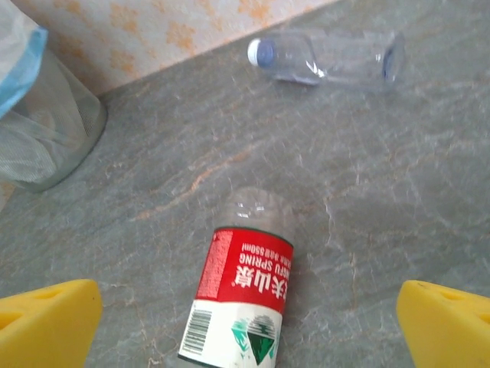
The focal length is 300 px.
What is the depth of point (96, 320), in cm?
9.3
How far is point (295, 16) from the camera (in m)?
0.45
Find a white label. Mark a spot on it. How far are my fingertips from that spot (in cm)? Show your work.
Where the fingertips would meet: at (249, 294), depth ~ 9.3 cm
White label: at (227, 335), depth ~ 18.2 cm
Forward = object depth - fingertip depth = 18.2 - 9.3 = 8.9 cm
Right of the fingertips ~ -1.3 cm
Down from the fingertips ~ 5.9 cm
Total distance = sqrt(forward**2 + right**2 + down**2) = sqrt(8.9**2 + (-1.3)**2 + 5.9**2) = 10.8 cm
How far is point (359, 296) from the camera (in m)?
0.21
